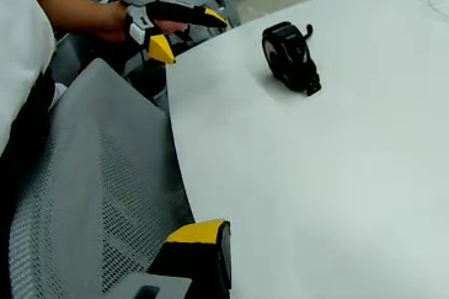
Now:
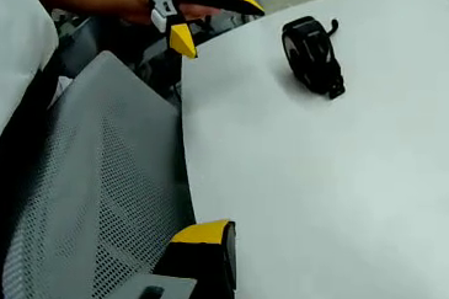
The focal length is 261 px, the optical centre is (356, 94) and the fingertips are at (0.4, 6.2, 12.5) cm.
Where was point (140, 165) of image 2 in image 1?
[137, 165]
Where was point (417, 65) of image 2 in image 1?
[387, 63]
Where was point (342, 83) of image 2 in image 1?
[318, 81]
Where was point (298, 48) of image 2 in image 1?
[277, 51]
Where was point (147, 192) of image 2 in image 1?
[145, 190]
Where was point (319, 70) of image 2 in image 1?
[297, 70]
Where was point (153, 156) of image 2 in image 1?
[148, 157]
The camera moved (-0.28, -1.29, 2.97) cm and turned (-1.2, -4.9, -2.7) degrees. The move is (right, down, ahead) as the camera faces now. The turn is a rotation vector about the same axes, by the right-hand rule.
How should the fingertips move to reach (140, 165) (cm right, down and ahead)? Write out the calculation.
Match in image 1: (137, 165)
Lens distortion: too large to triangulate
Depth by eye ≈ 20.5 cm
Right of the camera ≈ -23.6 cm
Down from the camera ≈ 7.7 cm
Offset = (right, down, depth) - fingertips = (-23.6, 7.7, 20.5) - (0.4, 6.2, 12.5) = (-24.0, 1.5, 8.0) cm
Between the fingers? no
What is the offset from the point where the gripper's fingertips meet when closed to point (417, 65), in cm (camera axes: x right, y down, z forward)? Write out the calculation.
Match in image 1: (387, 63)
Lens distortion: small
Corrected for the turn = (387, 63) rotated by (1.2, 4.9, 2.7) degrees = (412, 59)
Shift in y = 59 - 65 = -6 px, too small to triangulate
Depth by eye ≈ 35.6 cm
Right of the camera ≈ 8.6 cm
Down from the camera ≈ -4.1 cm
Offset = (right, down, depth) - fingertips = (8.6, -4.1, 35.6) - (0.4, 6.2, 12.5) = (8.2, -10.3, 23.1) cm
Between the fingers? no
